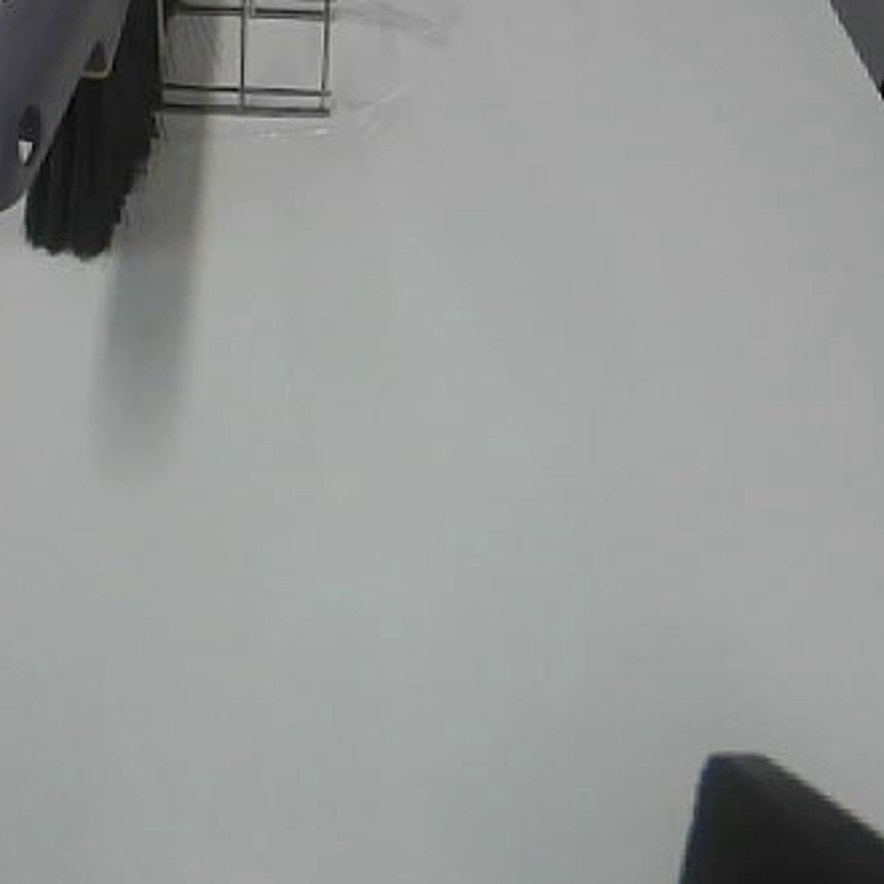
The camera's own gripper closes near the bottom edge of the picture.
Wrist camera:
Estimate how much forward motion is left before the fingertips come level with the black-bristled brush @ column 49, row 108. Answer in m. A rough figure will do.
About 0.30 metres, forward only.
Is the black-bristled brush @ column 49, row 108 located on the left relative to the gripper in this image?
Yes.
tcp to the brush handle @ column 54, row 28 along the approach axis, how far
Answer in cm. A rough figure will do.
Roughly 32 centimetres.
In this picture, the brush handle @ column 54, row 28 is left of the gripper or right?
Left.
